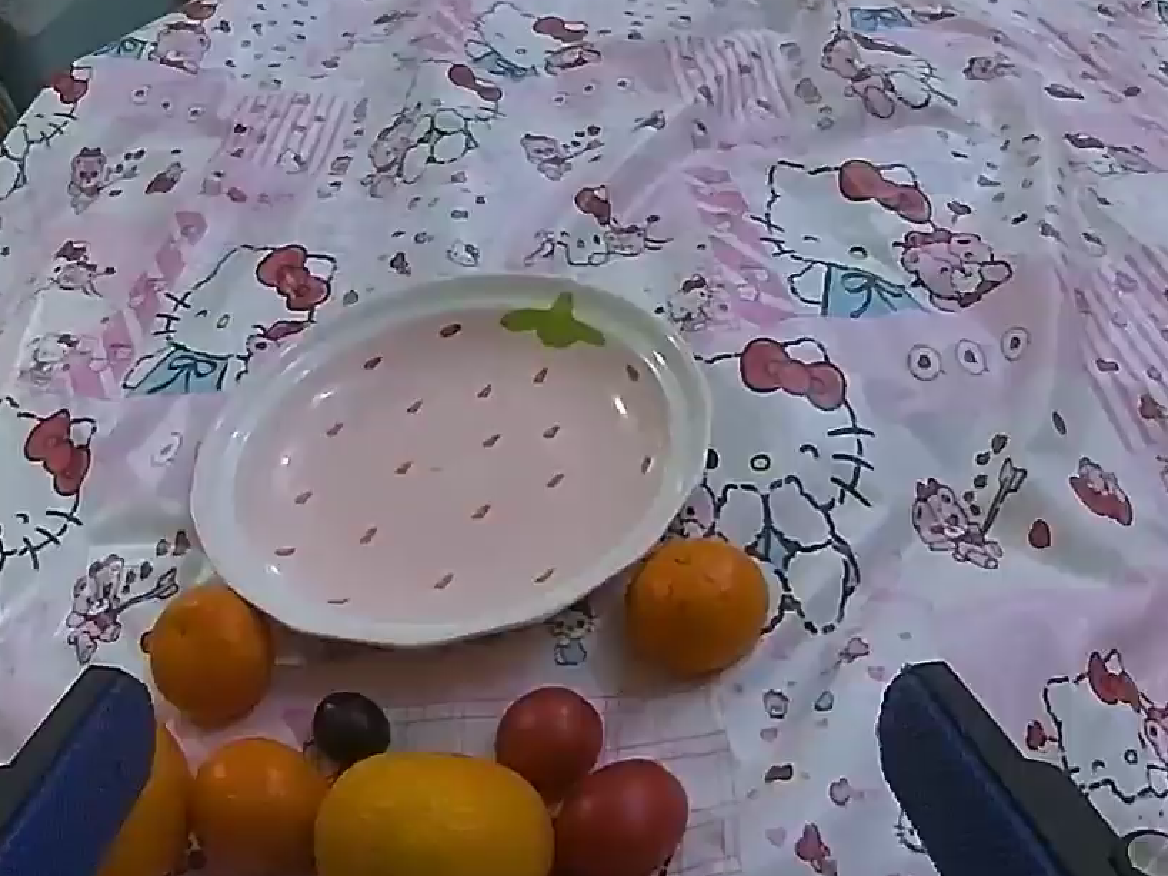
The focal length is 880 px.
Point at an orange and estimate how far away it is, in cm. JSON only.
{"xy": [700, 597], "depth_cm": 25.2}
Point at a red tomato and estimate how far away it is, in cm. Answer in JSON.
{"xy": [621, 822], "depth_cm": 20.8}
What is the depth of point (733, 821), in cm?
21.6
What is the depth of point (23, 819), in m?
0.073
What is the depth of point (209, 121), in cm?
57.5
